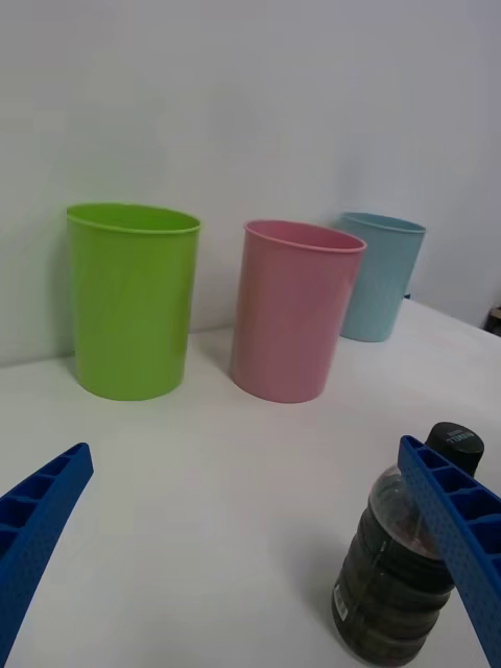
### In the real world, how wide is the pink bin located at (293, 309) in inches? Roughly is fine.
6 inches

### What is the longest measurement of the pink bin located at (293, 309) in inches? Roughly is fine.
11 inches

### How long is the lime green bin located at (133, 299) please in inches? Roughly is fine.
11 inches

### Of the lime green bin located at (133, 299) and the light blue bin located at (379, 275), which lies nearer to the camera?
the lime green bin

